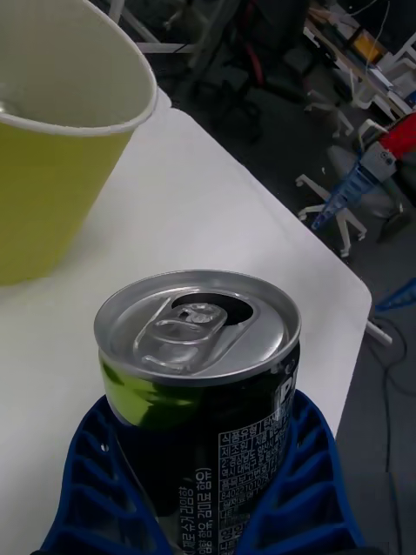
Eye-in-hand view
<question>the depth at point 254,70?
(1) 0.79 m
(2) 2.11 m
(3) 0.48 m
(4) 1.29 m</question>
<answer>(2)</answer>
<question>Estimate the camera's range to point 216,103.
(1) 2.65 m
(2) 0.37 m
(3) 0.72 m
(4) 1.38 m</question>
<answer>(1)</answer>
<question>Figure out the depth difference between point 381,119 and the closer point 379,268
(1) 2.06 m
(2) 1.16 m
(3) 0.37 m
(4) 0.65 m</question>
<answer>(1)</answer>
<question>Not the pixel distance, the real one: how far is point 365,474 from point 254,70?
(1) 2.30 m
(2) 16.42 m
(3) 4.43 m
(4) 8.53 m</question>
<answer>(1)</answer>
